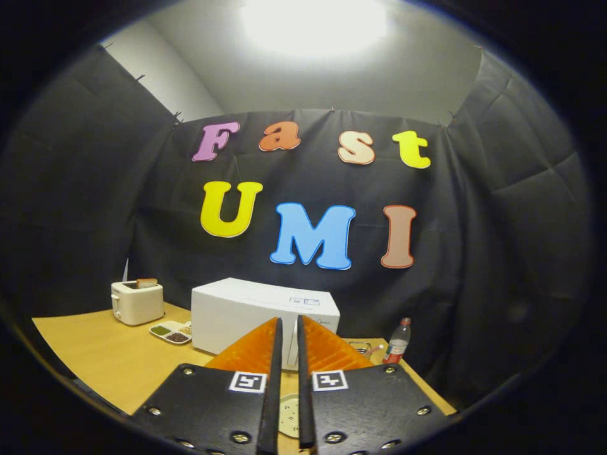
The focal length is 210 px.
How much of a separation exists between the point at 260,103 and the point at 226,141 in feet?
5.060

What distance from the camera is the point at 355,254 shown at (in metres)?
0.806

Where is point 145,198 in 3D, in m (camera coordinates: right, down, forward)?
(-0.907, -0.205, 0.938)

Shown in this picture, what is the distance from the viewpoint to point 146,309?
540mm

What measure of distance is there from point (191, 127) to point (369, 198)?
3.988ft

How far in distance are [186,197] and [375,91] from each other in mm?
2147

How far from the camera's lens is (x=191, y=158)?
3.343 ft

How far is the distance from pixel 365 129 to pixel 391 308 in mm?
998

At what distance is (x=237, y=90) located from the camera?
5.950 feet

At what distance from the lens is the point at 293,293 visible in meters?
0.641

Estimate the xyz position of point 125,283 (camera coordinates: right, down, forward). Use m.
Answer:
(-0.674, 0.237, 0.542)

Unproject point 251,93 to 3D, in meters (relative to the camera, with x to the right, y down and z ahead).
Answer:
(-0.575, -1.811, 1.888)

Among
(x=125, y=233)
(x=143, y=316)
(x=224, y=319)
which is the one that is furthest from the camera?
(x=125, y=233)

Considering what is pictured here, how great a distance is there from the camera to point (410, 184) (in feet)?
2.784

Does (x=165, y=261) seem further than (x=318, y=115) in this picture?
No

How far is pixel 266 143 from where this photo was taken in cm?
100.9

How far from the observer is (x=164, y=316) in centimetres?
66.2

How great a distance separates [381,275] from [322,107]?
2213mm

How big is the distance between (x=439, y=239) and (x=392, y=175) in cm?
39.0

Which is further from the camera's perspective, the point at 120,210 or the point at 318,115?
the point at 318,115

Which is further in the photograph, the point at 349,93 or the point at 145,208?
the point at 349,93

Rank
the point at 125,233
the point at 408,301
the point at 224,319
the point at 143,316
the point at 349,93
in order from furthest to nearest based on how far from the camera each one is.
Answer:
the point at 349,93 → the point at 125,233 → the point at 408,301 → the point at 143,316 → the point at 224,319

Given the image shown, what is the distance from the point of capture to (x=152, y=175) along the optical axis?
0.975 meters
